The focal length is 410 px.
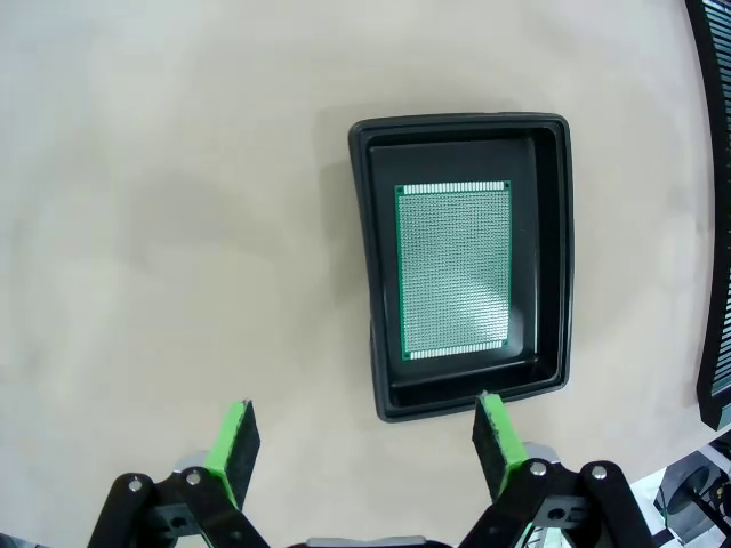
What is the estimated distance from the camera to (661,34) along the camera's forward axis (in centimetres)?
24.5

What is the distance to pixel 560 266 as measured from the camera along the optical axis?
0.25m

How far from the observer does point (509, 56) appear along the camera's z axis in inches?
9.55

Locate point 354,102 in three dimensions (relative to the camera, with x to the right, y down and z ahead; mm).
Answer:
(-7, -111, 242)

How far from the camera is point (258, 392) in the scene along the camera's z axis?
0.921ft

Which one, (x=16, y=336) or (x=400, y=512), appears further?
(x=400, y=512)

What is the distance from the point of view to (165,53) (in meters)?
0.22

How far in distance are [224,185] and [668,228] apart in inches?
13.94

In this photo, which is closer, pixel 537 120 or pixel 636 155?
pixel 537 120

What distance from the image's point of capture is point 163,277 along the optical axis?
0.833 feet

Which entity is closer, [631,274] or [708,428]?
[631,274]

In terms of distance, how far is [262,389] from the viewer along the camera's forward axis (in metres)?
0.28

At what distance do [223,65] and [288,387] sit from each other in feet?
0.73

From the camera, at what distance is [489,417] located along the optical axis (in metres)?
0.12

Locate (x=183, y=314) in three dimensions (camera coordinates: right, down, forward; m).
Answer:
(-0.124, 0.023, 0.261)

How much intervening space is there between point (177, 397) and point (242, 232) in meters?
0.13

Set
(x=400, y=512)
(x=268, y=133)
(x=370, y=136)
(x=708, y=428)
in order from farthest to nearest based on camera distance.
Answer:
(x=708, y=428)
(x=400, y=512)
(x=268, y=133)
(x=370, y=136)

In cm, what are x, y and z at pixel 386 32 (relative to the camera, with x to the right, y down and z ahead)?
(1.4, -15.9, 23.2)

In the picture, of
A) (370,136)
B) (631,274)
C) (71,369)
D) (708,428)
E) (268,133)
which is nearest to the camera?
(370,136)

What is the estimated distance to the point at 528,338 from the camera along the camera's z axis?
0.954 ft

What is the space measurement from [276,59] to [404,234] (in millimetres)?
140

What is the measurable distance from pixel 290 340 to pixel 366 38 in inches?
8.10

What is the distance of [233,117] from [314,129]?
0.05 metres
